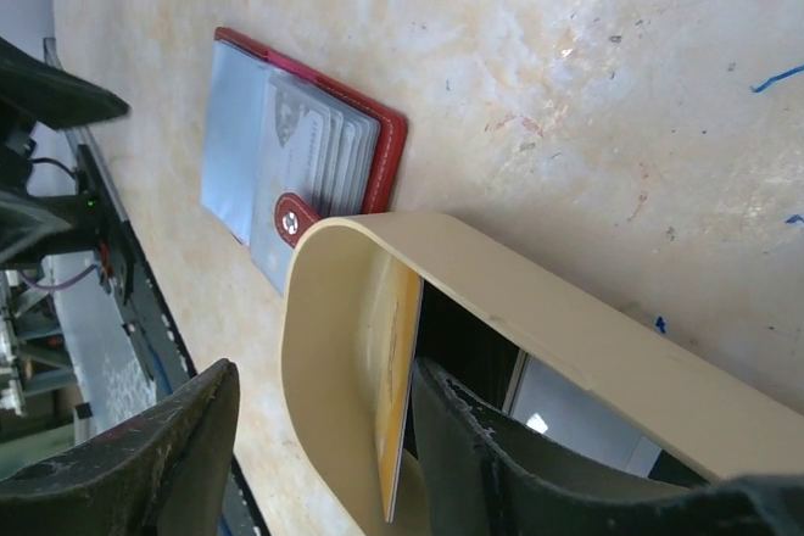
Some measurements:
Compared with the fingertips, the beige tray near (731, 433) sits off to the side by 7.2 cm to the right.
